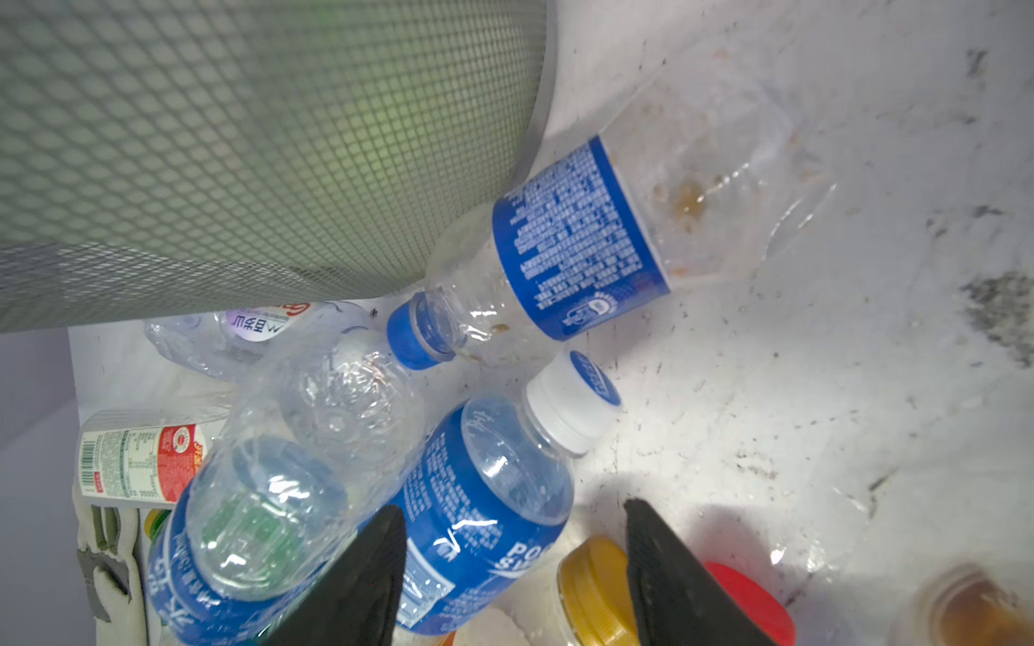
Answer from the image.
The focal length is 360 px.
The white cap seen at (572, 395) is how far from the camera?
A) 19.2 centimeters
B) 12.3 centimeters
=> B
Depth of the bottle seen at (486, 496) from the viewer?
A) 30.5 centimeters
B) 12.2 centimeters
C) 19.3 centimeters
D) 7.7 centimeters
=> B
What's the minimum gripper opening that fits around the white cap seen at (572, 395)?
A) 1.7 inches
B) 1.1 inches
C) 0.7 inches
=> B
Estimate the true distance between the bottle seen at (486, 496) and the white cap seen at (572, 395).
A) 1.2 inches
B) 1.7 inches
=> B
